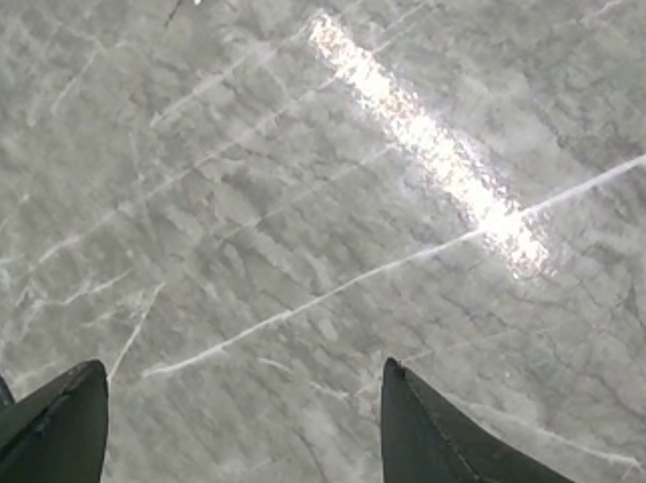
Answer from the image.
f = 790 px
Q1. The spot at (279, 349) vs the spot at (450, 419), which is nearer the lens?
A1. The spot at (450, 419)

Q2. Check if the spot at (17, 333) is closer to camera than the spot at (199, 181). (yes/no)
A2. No

Q3. the camera and the spot at (249, 185) less than 0.7 m apart? (yes/no)
A3. Yes

Q4. Report the point-to-point distance between the spot at (279, 349) and the spot at (303, 477).
A4. 0.053 m

Q5. Camera distance of the spot at (303, 477)?
A5. 0.318 m

Q6. Are the camera and the spot at (173, 25) separated by more than 0.7 m? (yes/no)
A6. No

Q7. Estimate the real-world distance between the spot at (450, 419) and the spot at (17, 333).
A7. 0.380 m

